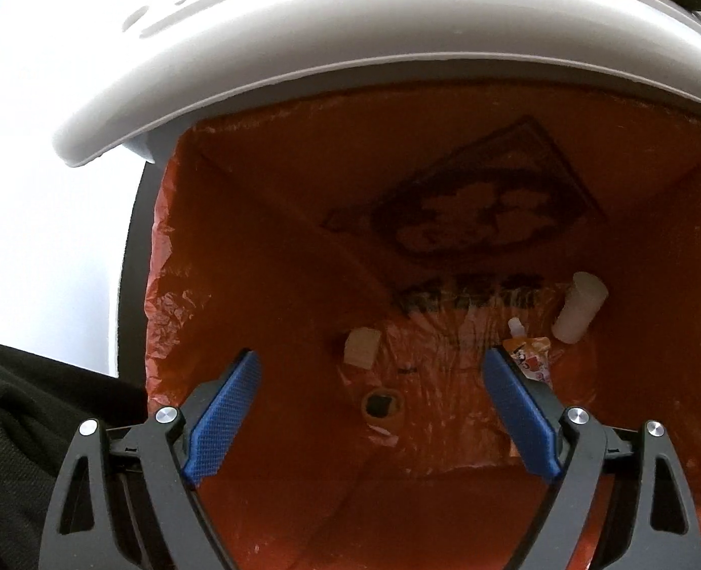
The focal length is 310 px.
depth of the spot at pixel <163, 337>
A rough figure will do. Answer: ~11 centimetres.
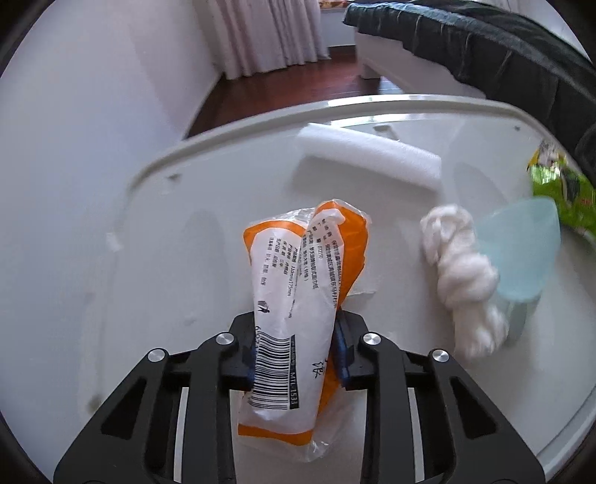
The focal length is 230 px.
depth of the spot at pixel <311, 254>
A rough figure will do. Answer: ~9 centimetres.
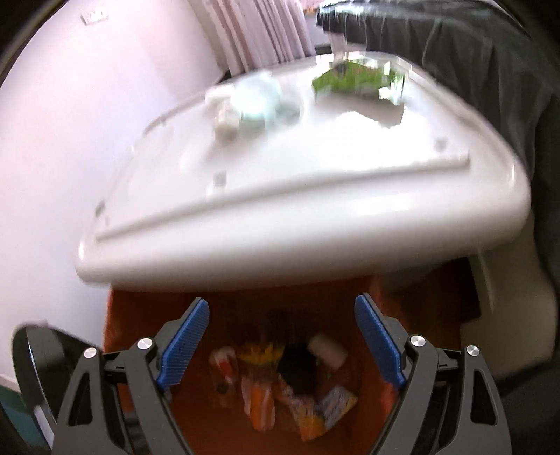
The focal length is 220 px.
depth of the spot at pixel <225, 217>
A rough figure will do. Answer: ~17 centimetres.
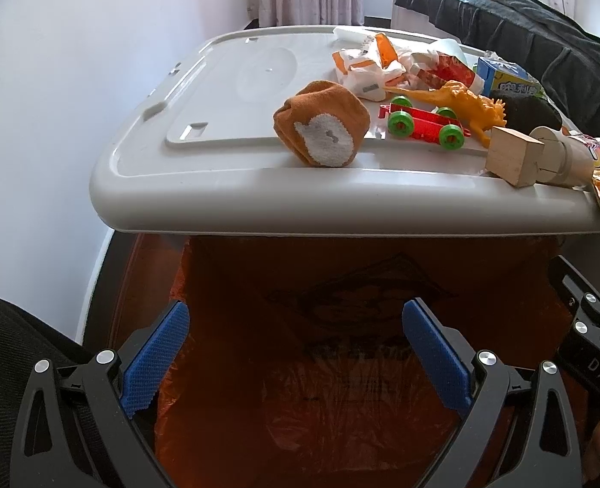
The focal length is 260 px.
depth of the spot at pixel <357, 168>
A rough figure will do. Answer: ~16 centimetres.
